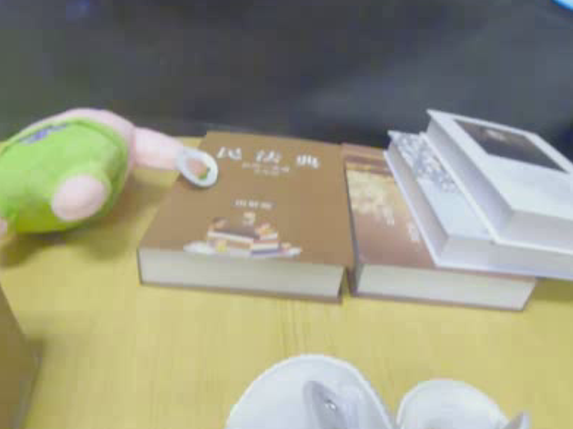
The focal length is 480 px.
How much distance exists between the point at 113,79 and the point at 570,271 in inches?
30.19

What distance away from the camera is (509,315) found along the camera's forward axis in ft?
1.29

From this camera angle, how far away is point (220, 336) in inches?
13.56

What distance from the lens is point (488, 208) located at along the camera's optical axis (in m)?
0.41

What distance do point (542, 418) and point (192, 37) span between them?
0.77m

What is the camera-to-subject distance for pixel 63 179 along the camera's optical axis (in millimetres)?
376

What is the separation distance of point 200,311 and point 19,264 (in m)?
0.19

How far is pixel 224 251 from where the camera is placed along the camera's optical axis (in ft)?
1.24

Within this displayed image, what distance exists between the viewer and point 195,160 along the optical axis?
485mm

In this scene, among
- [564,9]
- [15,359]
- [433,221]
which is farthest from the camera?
[564,9]

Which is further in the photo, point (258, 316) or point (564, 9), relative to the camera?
point (564, 9)

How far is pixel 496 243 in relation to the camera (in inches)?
14.88

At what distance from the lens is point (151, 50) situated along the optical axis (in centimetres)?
75.1

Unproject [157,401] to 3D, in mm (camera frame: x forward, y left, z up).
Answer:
(287, 91, -133)

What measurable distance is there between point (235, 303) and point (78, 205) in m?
0.16

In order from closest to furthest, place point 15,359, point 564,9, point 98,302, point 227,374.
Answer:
point 15,359 → point 227,374 → point 98,302 → point 564,9

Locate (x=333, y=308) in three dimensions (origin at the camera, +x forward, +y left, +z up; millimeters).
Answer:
(384, -38, -88)

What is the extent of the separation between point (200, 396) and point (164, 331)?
0.07m

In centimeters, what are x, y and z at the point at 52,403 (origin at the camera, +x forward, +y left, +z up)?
(27.5, 16.6, -12.8)

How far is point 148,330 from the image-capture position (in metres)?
0.34

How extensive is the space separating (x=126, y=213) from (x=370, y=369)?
0.30 m

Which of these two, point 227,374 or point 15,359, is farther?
point 227,374

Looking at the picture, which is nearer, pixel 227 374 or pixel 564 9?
pixel 227 374
